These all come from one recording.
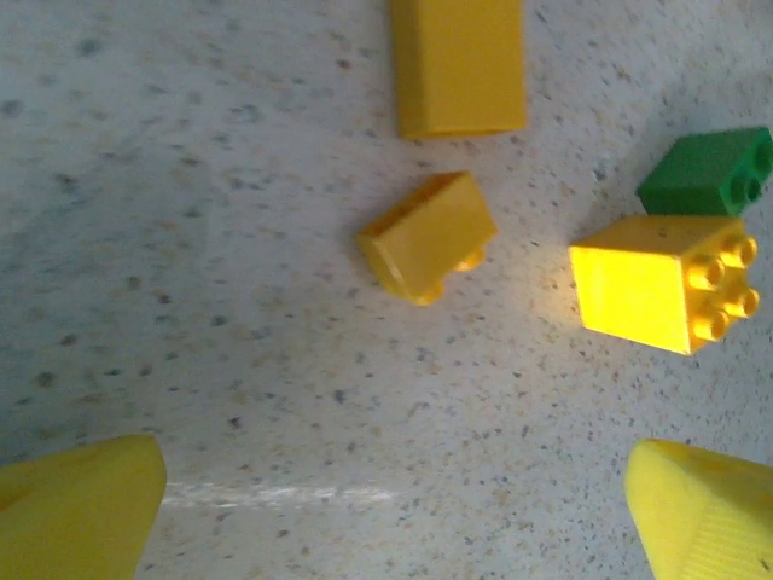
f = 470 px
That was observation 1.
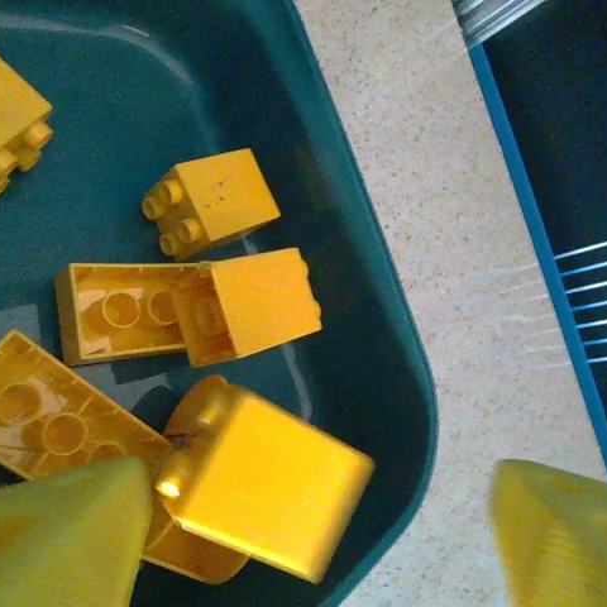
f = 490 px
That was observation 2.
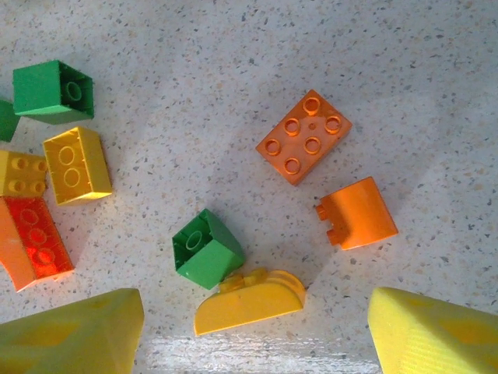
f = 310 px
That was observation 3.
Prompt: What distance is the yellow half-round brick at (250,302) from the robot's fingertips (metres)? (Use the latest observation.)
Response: 0.08

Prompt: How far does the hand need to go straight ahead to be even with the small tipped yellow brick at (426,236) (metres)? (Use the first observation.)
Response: 0.04

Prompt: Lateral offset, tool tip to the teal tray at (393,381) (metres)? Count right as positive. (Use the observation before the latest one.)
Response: 0.03

